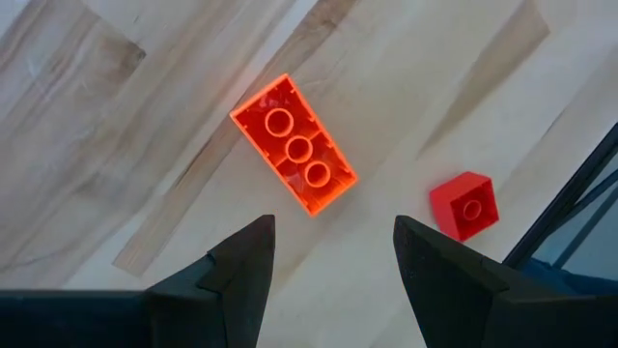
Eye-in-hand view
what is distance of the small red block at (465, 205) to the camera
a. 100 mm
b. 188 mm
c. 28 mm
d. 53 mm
b
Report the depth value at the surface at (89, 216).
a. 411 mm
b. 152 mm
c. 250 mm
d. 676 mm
b
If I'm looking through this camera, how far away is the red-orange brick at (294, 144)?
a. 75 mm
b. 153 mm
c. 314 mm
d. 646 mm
b
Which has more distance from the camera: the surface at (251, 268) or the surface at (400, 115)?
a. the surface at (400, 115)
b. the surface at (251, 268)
a
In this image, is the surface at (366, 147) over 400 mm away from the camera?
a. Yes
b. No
b
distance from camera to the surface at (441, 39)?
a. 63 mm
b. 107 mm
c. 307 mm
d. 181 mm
d
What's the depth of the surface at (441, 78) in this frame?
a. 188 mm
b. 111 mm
a
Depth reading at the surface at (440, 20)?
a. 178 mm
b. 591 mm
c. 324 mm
a
